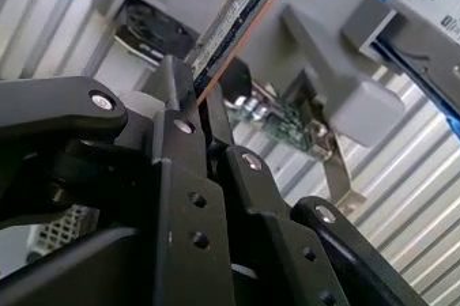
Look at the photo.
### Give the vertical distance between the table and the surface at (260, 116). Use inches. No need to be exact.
3

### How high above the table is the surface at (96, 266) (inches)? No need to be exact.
12

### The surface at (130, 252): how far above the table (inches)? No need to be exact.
12

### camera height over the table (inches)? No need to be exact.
14

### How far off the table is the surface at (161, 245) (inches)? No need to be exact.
12

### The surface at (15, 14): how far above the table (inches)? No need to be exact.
0

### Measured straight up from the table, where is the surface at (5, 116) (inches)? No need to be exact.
11

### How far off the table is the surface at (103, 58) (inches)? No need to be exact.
0

